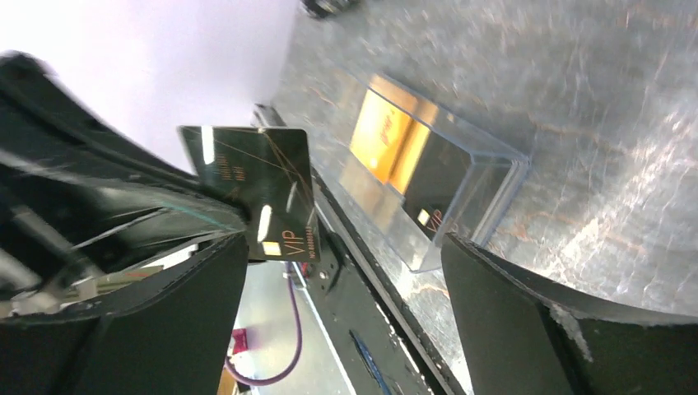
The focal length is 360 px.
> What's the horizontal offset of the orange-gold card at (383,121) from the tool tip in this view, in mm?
About 36 millimetres right.
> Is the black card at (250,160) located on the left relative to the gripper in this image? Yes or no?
Yes
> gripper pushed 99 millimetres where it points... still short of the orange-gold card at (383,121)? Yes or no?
Yes
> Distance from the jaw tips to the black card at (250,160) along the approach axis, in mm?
It's 29 millimetres.
